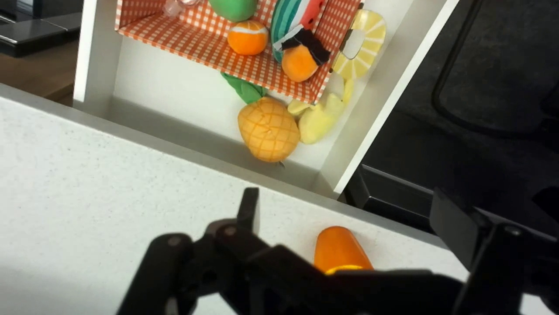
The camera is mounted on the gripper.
**Give me the range from the camera to the basket seen at column 205, row 50. In cm, please.**
40.7 centimetres

**Estimate depth: the pineapple seen at column 269, row 129. In cm, please.**
45.5 centimetres

**In this picture, how far from the camera is the spot at pixel column 332, row 77? In cm, please.**
46.2 centimetres

**Need to know if the spot at pixel column 391, row 277 is further from the camera than the spot at pixel column 358, row 160. Yes or no?**
no

**What's the z-distance of the spot at pixel column 77, row 176 from the camera? In cm, please.**
39.4 centimetres

**Tell which is farther away: the spot at pixel column 273, row 62 or the spot at pixel column 538, row 289.**
the spot at pixel column 273, row 62

**Guess how far the spot at pixel column 245, row 21 is from the lens. In cm, please.**
41.5 centimetres

